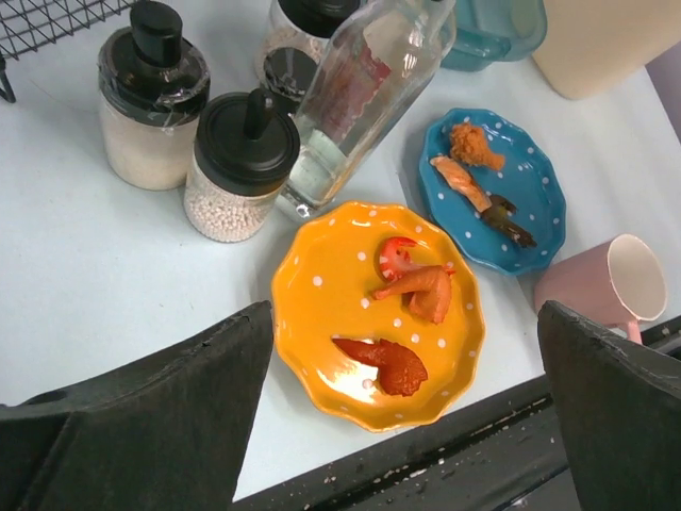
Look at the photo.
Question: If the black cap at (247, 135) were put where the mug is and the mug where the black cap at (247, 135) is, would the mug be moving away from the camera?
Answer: No

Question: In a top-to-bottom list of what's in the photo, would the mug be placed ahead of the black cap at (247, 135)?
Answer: No

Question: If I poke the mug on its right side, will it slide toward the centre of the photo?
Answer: Yes

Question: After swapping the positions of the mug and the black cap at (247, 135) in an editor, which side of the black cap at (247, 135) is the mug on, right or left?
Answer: Left

